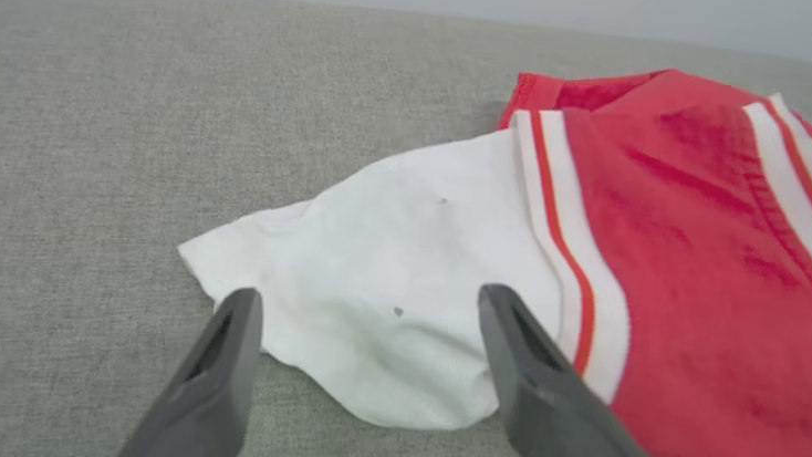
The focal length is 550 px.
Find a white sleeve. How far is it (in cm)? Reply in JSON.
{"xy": [370, 261], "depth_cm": 16.7}
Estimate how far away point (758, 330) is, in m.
0.154
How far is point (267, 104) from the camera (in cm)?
25.8
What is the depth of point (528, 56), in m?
0.310
